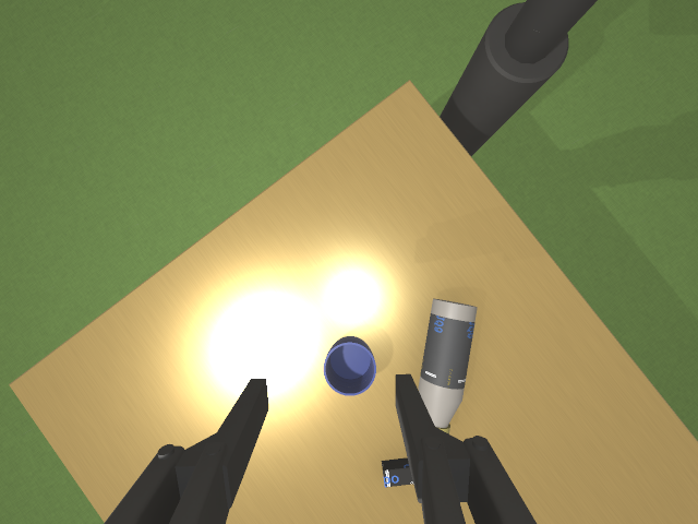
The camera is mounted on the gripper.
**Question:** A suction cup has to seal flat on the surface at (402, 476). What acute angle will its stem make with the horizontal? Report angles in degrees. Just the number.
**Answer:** 90

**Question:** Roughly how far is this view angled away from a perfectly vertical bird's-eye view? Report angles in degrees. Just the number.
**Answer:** 2

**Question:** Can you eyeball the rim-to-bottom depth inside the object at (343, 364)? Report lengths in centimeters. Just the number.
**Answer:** 3.6

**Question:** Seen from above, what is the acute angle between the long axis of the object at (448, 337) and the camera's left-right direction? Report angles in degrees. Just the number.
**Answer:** 80

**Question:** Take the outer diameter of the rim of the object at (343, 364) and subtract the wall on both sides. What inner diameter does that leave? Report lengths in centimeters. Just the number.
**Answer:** 4.8

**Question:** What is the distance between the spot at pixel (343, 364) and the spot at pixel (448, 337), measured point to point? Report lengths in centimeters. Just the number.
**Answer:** 11.7

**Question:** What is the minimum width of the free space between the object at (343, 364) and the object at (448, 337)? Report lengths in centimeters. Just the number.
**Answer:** 4.9

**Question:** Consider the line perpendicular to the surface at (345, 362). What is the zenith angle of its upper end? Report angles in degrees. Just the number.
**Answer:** 0

